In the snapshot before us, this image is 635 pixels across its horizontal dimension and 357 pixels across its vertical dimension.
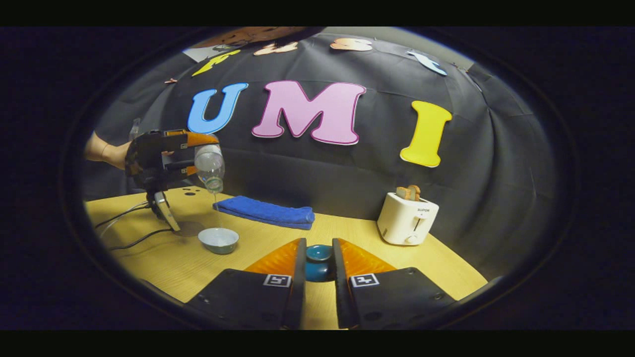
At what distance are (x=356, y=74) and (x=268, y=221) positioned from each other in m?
0.708

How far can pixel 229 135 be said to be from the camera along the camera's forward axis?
0.566 m

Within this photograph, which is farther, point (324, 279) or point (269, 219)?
point (269, 219)

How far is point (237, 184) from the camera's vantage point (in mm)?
629

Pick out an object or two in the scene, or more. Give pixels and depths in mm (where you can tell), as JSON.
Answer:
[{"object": "wooden table", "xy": [164, 262]}, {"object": "teacup lid", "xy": [318, 262], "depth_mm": 111}]

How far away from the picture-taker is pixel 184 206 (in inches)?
16.42

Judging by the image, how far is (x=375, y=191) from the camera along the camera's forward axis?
553 mm

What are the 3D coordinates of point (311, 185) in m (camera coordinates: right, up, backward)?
(-0.025, -0.011, -0.583)

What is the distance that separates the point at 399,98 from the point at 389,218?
19.84 inches

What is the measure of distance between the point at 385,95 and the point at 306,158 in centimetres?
41.7

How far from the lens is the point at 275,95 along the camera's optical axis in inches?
20.51

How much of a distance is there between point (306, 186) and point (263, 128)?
303 mm

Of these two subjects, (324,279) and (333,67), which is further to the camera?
(333,67)

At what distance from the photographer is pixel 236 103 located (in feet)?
1.773

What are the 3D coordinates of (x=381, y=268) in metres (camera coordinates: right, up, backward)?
(0.039, -0.062, -0.080)

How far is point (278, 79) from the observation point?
0.518m

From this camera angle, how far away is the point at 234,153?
0.586m

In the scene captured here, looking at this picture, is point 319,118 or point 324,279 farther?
point 319,118
